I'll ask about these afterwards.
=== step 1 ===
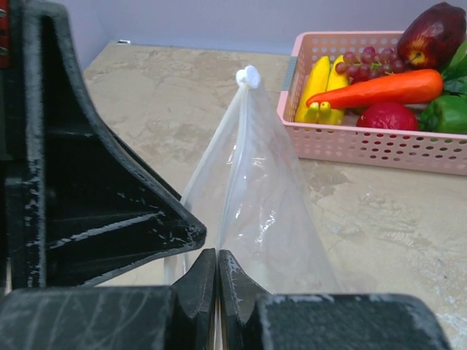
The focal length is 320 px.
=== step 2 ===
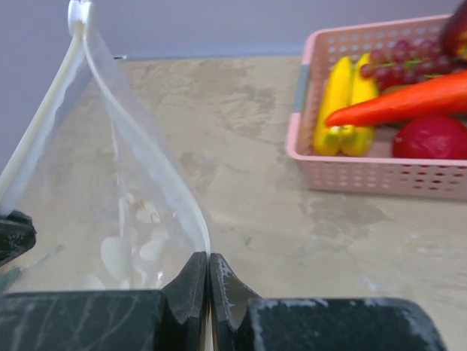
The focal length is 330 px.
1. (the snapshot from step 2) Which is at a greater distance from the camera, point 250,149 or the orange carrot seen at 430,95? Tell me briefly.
That's point 250,149.
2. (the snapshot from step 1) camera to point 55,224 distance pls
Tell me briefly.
0.115 m or so.
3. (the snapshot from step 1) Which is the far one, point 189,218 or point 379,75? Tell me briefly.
Point 379,75 is the farther one.
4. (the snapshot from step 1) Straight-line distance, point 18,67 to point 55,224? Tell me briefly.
Approximately 0.056 m.
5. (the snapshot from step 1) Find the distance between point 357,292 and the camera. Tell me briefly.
Depth: 0.367 m.
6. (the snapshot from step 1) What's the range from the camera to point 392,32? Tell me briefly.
It's about 0.491 m away.
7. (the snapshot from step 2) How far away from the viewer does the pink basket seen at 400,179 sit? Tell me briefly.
It's about 0.354 m away.
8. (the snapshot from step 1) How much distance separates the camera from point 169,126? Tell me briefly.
0.580 m.
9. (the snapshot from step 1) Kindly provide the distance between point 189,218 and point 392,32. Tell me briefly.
The distance is about 0.491 m.
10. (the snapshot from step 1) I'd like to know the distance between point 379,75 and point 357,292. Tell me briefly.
I get 0.328 m.
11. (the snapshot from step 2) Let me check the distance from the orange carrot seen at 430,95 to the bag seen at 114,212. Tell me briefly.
They're about 0.441 m apart.
